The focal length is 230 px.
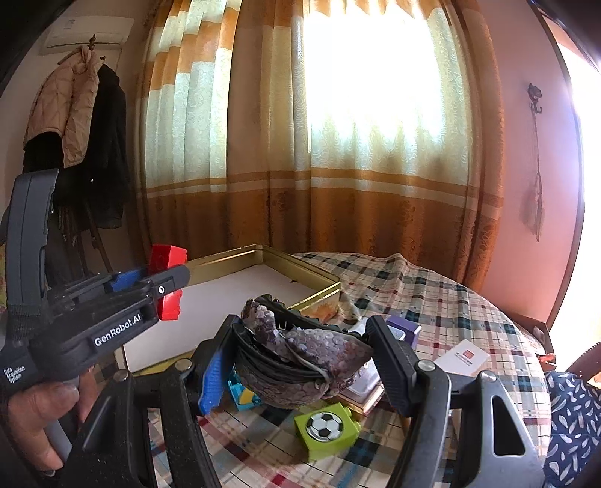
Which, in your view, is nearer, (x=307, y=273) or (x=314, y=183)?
(x=307, y=273)

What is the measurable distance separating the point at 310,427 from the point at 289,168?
2.575ft

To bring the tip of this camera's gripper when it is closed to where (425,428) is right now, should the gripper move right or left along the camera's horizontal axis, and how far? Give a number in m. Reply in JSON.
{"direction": "right", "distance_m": 0.032}

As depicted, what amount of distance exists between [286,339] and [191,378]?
4.6cm

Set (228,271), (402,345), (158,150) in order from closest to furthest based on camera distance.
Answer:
(402,345)
(228,271)
(158,150)

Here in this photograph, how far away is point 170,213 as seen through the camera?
1172 mm

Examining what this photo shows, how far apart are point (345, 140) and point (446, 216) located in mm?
400

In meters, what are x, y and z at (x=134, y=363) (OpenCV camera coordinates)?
(-0.183, 0.114, 0.181)

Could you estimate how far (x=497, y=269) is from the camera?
2.021 feet

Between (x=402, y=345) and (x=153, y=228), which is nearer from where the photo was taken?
(x=402, y=345)

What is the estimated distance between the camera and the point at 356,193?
685mm

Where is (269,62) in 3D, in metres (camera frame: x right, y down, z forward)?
(-0.127, -0.744, 0.632)

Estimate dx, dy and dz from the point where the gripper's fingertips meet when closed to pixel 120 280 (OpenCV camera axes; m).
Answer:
(-0.152, -0.018, 0.017)

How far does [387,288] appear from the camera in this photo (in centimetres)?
37.4

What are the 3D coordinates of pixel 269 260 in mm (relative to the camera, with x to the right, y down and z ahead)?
(-61, 3, 417)

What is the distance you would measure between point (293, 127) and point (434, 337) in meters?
0.736

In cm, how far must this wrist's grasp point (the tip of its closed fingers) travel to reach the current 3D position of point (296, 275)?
24.6

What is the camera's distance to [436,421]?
1.76 inches

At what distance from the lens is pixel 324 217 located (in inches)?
29.88

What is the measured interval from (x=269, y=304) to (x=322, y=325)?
0.031 m

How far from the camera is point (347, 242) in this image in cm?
76.3

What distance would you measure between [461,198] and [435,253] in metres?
0.194

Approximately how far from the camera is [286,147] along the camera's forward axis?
2.481 ft

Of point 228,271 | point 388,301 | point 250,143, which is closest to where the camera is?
point 388,301

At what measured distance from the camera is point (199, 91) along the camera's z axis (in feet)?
2.720

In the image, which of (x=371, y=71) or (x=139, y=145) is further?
(x=139, y=145)

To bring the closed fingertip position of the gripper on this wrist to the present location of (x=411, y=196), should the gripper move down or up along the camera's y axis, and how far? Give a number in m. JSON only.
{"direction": "up", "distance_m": 0.215}
